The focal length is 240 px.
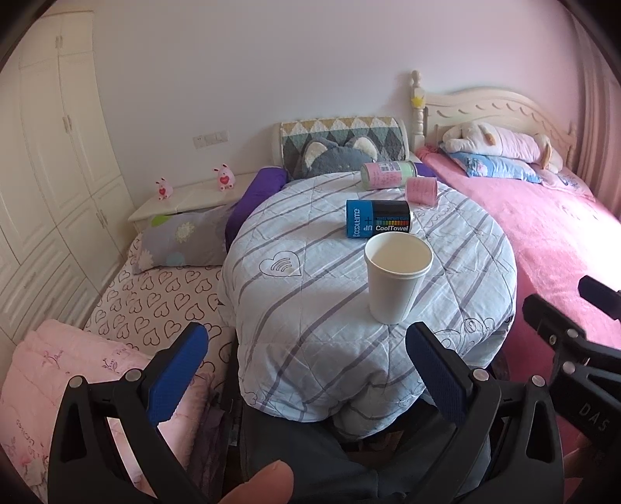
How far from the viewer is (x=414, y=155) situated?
1.219 metres

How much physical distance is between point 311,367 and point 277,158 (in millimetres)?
1165

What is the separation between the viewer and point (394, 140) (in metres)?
1.121

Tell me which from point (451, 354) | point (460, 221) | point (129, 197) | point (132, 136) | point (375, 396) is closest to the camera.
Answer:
point (451, 354)

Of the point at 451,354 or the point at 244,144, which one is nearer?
the point at 451,354

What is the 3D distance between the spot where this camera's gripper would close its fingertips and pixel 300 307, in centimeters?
18.0

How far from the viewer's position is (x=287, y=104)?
121.2cm

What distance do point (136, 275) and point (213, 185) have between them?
0.754m

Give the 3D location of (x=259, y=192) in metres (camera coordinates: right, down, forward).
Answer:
(-0.194, -0.270, 0.984)

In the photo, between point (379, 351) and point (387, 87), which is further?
point (387, 87)

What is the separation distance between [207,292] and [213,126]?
106.6 centimetres

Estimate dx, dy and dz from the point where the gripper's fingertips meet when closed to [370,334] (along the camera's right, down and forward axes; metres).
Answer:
(0.077, 0.059, 0.133)

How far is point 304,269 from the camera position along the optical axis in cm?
36.4

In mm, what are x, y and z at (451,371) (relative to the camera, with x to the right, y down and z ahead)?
(54, 43, 69)

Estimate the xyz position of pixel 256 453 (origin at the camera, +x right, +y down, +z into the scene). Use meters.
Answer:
(-0.078, 0.316, 0.279)

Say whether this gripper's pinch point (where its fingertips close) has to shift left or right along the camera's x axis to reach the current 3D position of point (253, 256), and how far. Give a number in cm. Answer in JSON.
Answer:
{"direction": "left", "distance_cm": 8.8}

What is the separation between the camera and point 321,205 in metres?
0.519

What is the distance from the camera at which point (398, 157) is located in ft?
3.730

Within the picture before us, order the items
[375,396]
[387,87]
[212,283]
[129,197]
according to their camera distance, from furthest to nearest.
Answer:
[129,197] > [387,87] > [212,283] > [375,396]

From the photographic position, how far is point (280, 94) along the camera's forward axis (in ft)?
3.850

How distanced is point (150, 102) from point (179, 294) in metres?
1.379

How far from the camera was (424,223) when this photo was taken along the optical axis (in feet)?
1.391

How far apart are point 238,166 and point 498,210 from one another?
1.494m

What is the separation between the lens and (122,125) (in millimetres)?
1250

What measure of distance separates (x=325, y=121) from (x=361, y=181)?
2.617ft

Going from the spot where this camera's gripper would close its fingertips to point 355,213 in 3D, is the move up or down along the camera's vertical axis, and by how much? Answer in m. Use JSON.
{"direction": "up", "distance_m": 0.103}

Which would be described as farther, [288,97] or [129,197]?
[129,197]
